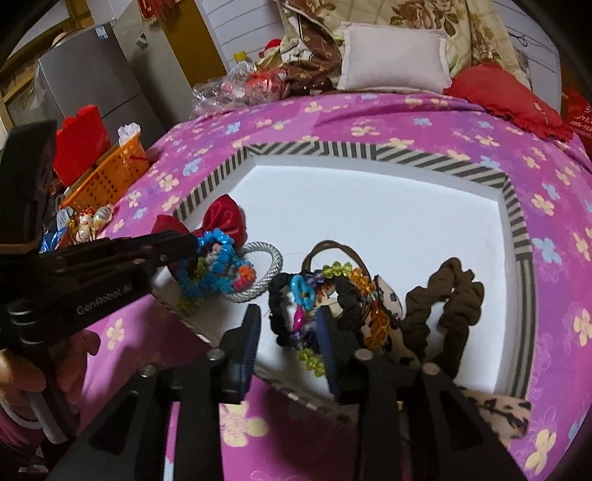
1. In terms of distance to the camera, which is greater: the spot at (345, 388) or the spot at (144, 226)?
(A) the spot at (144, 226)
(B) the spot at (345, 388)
(A) the spot at (144, 226)
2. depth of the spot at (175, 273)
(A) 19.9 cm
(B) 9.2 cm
(A) 19.9 cm
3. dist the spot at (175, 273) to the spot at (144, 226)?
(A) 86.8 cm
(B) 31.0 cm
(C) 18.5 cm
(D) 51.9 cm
(C) 18.5 cm
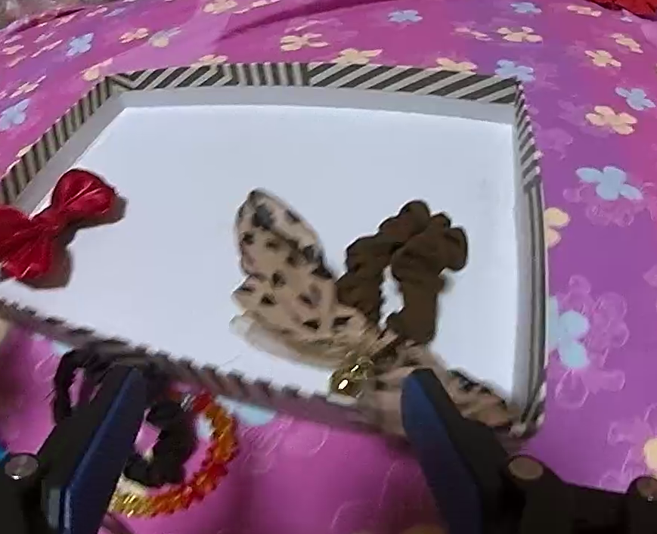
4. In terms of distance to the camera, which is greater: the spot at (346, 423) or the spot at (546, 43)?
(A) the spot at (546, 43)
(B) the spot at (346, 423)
(A) the spot at (546, 43)
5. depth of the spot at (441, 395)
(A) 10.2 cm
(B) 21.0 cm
(A) 10.2 cm
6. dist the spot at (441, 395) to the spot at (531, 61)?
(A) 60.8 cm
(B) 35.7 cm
(B) 35.7 cm
